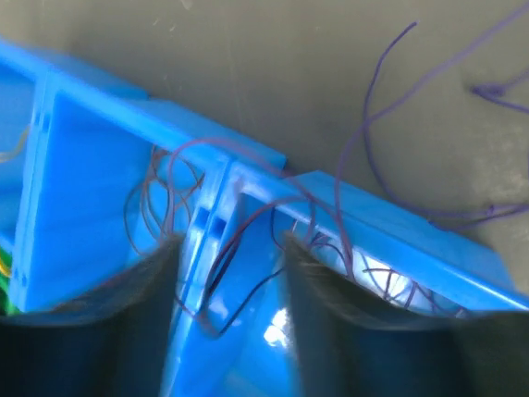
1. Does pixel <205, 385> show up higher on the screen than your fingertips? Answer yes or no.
No
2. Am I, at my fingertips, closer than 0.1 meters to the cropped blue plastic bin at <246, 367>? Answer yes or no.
No
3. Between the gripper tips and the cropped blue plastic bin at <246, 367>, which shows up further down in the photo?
The cropped blue plastic bin at <246, 367>
